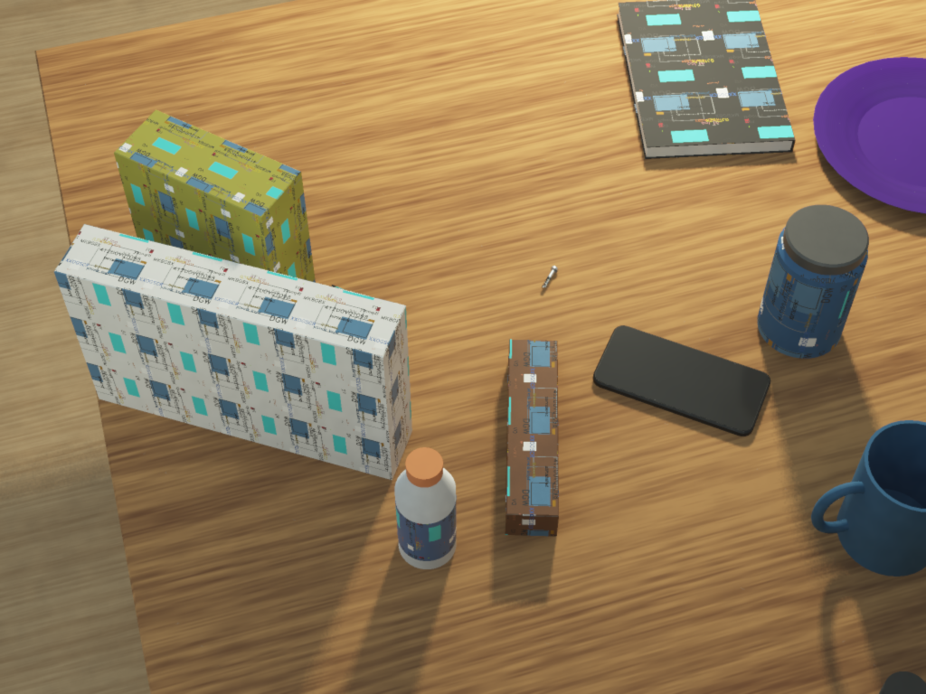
| depth of the mug at [874, 514] (meters) | 1.18 |
| depth reading for the box at [532, 439] (meters) | 1.28 |
| the spot at [376, 71] depth value (meters) | 1.62 |
